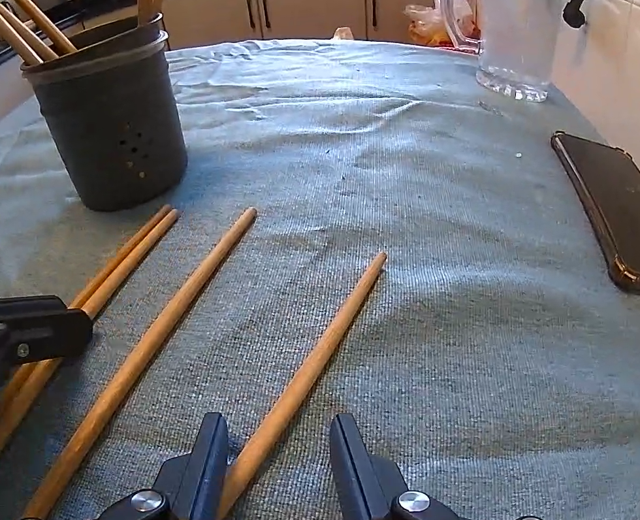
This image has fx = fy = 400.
(1) distance from camera to the spot at [46, 354]?
A) 6.8 centimeters
B) 3.9 centimeters
C) 11.9 centimeters
D) 2.2 centimeters
Solution: C
(2) If I'm looking through this camera, how far away is the spot at [27, 396]?
A) 12.2 centimeters
B) 6.0 centimeters
C) 8.5 centimeters
Solution: A
(3) Estimate how far from the lens the spot at [384, 2] is.
A) 24.9 centimeters
B) 53.4 centimeters
C) 114.5 centimeters
D) 11.6 centimeters
Solution: C
(4) What's the distance from my viewpoint to the spot at [63, 387]?
A) 19.4 centimeters
B) 13.0 centimeters
Solution: B
(5) For this image, determine the depth of the spot at [576, 162].
A) 12.2 centimeters
B) 24.1 centimeters
C) 8.7 centimeters
D) 17.2 centimeters
Solution: B
(6) checking depth order, the spot at [136, 277] or the spot at [132, 228] nearer the camera?
A) the spot at [132, 228]
B) the spot at [136, 277]
Solution: B
(7) Measure how far the spot at [136, 277] and the spot at [384, 2] are from each other.
A) 15.7 centimeters
B) 32.2 centimeters
C) 66.1 centimeters
D) 135.4 centimeters
Solution: D
